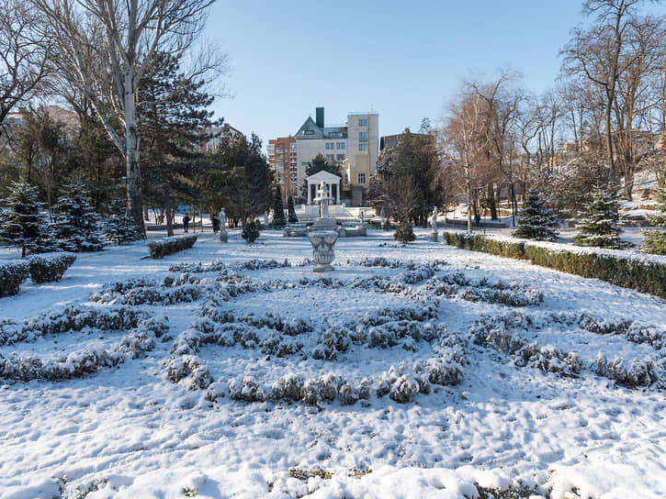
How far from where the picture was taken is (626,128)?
2779 centimetres

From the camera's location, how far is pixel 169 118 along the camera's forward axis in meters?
23.4

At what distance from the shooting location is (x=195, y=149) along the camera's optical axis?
2618 cm

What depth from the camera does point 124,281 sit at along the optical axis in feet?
31.1

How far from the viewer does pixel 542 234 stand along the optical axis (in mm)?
16504

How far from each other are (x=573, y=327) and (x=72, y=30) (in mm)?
21086

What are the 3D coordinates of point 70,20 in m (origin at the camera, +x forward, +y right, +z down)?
(16.38, -11.39, -9.93)

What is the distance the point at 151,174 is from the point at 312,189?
40.1m

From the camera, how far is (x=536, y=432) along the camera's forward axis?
12.1 feet

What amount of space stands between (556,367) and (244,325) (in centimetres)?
442

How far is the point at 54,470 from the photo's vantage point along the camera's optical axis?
9.47 feet

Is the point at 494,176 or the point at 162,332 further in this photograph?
the point at 494,176

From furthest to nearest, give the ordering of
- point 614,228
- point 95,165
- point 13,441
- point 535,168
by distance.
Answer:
1. point 535,168
2. point 95,165
3. point 614,228
4. point 13,441

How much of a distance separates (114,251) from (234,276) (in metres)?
9.37

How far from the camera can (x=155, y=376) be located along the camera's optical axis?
472 cm

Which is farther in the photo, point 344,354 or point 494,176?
point 494,176

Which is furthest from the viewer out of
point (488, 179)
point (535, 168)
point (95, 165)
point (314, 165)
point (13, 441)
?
point (314, 165)

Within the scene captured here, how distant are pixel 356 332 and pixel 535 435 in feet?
8.88

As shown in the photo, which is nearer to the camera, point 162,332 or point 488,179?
point 162,332

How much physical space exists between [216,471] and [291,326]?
3078mm

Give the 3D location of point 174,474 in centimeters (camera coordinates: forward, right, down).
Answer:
(285, -119, 169)

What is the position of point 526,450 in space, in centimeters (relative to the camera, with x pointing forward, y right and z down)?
(341, 169, 176)

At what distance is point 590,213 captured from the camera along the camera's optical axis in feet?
43.8
